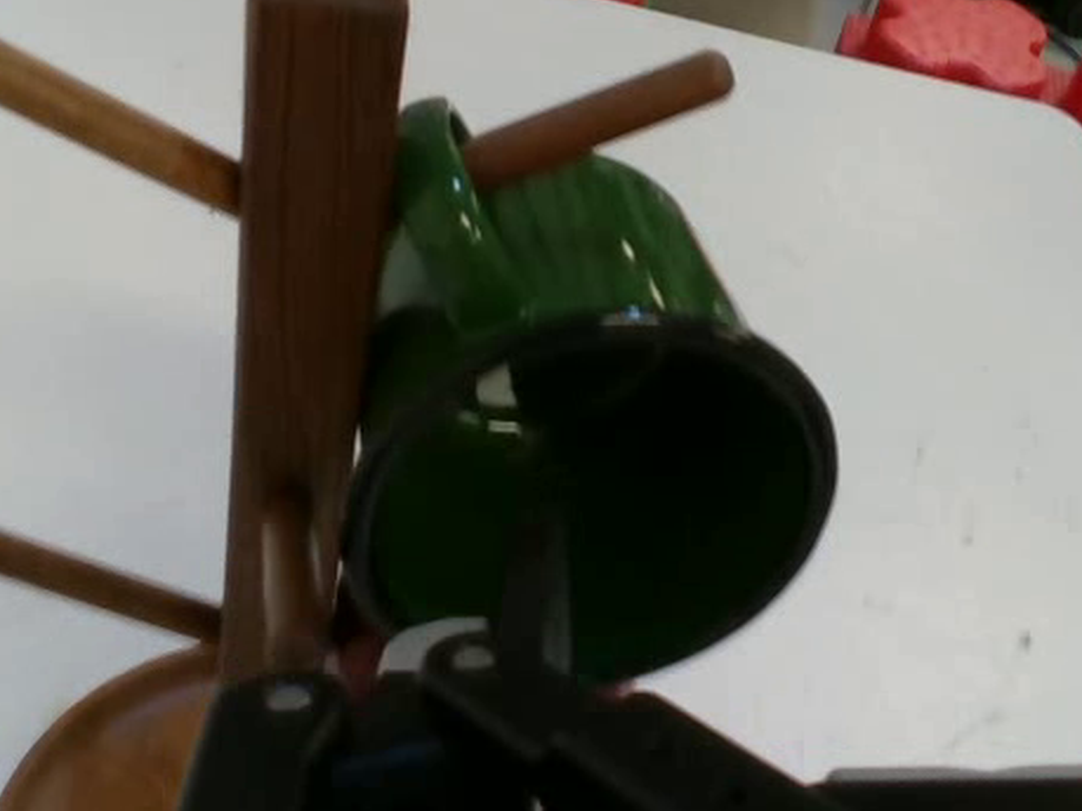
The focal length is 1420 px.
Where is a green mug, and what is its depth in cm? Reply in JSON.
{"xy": [550, 380], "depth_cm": 33.9}
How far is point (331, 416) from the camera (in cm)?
26.3
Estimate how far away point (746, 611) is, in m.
0.279
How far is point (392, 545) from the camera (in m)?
0.270
